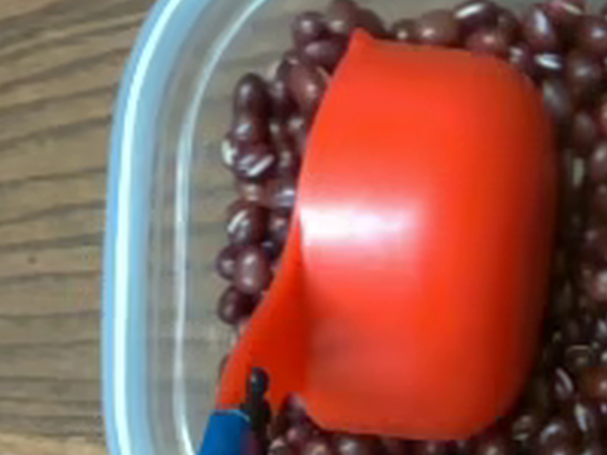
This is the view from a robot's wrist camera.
distance from the tub @ <153, 195> to the scoop @ <420, 241> is roughly forty-four millimetres
distance from the surface at <198, 216> to the surface at <289, 138> is roughly nineteen millimetres
distance from the surface at <59, 298> to the surface at <253, 134> is roughly one hundred fourteen millimetres
